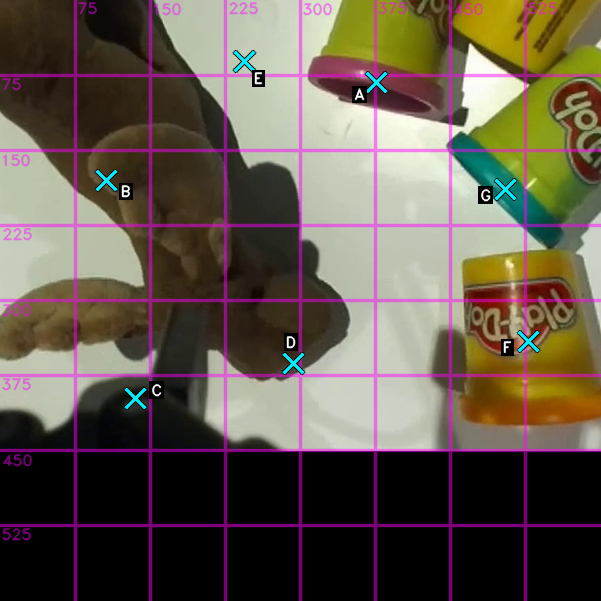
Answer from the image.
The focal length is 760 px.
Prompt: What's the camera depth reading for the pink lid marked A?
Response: 26cm

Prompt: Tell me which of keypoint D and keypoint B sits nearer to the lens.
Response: keypoint B

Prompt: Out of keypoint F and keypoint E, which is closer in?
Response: keypoint F

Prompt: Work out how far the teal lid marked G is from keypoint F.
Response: 5cm

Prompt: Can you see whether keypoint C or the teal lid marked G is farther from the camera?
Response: the teal lid marked G

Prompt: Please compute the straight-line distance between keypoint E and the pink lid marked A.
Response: 9cm

